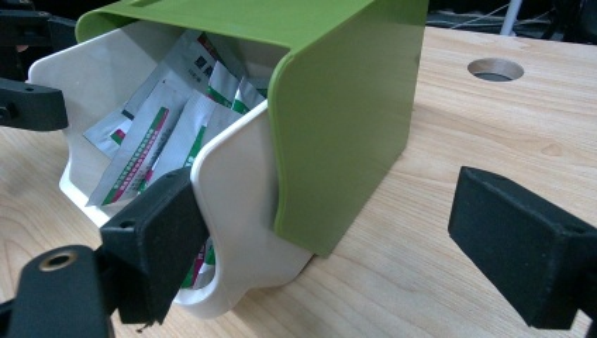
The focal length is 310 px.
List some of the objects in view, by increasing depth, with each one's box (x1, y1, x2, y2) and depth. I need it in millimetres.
green plastic storage box: [30, 0, 427, 317], 115 mm
white sachet packet: [207, 62, 239, 107], 162 mm
white sachet packet: [87, 82, 186, 206], 163 mm
white sachet packet: [83, 30, 217, 158], 171 mm

